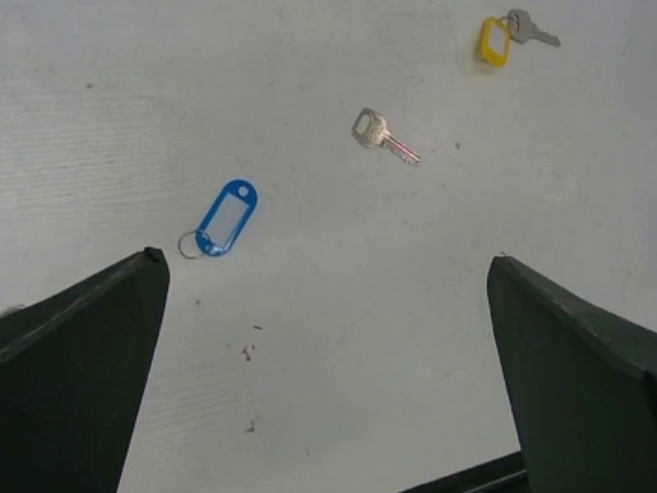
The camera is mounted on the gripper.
Rotate the picture 90 degrees clockwise: which edge, bottom or top, is the yellow oval plastic key tag at (493, 43) now closer to?
bottom
If crop_x is updated from the yellow oval plastic key tag at (493, 43)'s center x to the silver key at (369, 131)'s center x, does the crop move toward the left or right?
left
